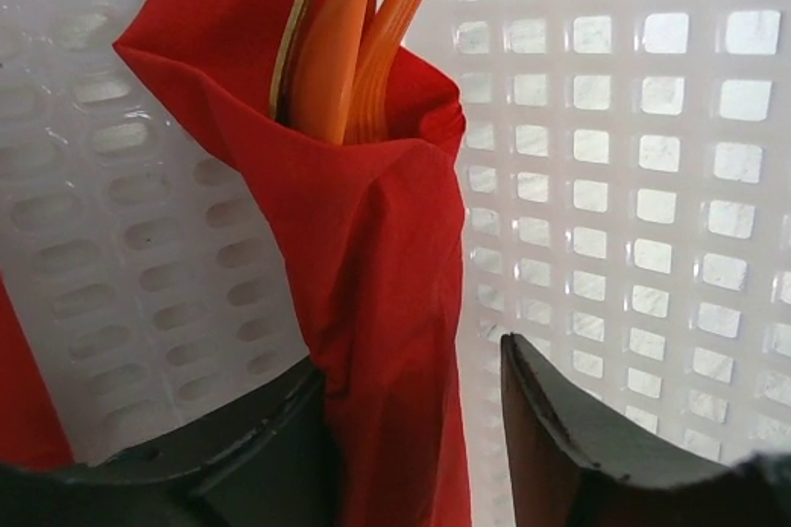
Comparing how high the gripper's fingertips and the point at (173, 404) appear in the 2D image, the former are higher.
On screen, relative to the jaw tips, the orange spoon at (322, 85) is higher.
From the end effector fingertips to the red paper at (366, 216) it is 0.054 metres.
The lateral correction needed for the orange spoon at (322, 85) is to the left.
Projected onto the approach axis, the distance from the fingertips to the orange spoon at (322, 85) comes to 0.010 metres.
